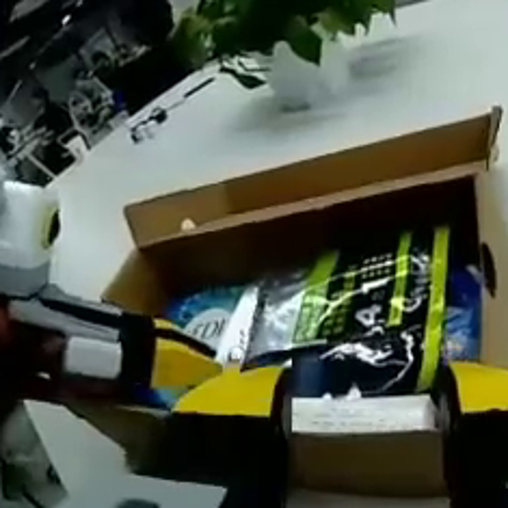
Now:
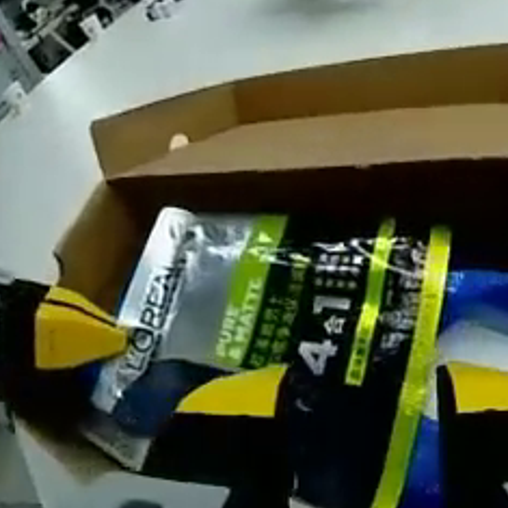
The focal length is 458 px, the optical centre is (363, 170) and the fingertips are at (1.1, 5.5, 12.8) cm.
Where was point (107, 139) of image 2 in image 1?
[137, 218]
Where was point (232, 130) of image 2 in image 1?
[225, 217]
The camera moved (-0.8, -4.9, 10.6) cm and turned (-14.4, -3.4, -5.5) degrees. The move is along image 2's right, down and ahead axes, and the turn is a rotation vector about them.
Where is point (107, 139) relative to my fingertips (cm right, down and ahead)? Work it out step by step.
In image 1: (137, 218)
Lens distortion: large, but it mostly cancels out here
Without the rotation = (137, 218) rotated by (14.4, 3.4, 5.5) degrees = (170, 82)
Shift in x = 170 - 107 = 63 px
Pixels from centre = 170 - 363 = -193 px
Depth = (focal length * move right - pixels from centre * move ahead) / shift = (458 * (-0.8) - (-193) * 10.6) / 63 = (-366.4 - (-2045.8)) / 63 = 1679.4 / 63 = 26.7 cm
Right of the camera ~ -16.9 cm
Down from the camera ~ -2.0 cm
From the fingertips = (right, down, depth) - fingertips = (-16.9, -2.0, 26.7) - (1.1, 5.5, 12.8) = (-18.0, -7.5, 13.9) cm
Would the fingertips close on that exact spot? no
